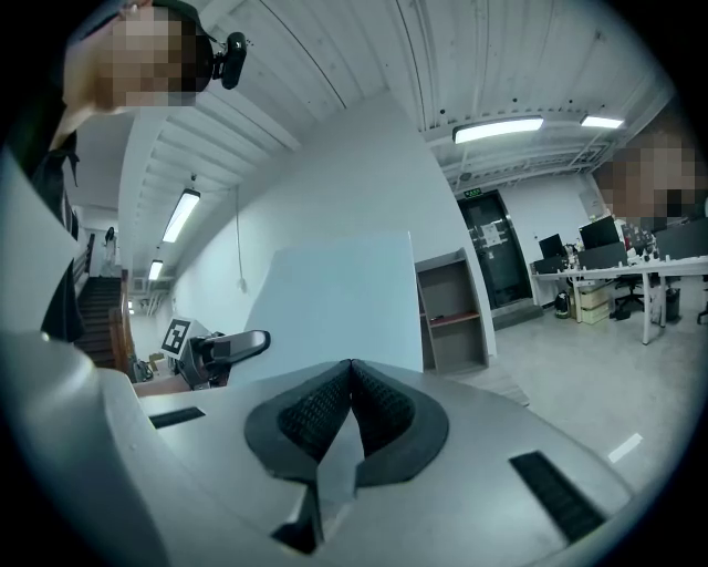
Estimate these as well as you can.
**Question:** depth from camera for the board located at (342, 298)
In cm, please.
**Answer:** 20.9

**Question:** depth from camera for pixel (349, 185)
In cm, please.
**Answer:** 109.9

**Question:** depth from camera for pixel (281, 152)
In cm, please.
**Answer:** 141.5

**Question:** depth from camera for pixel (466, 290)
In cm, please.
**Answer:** 81.0

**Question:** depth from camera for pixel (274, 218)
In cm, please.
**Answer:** 138.6

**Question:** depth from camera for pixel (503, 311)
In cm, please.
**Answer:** 266.9

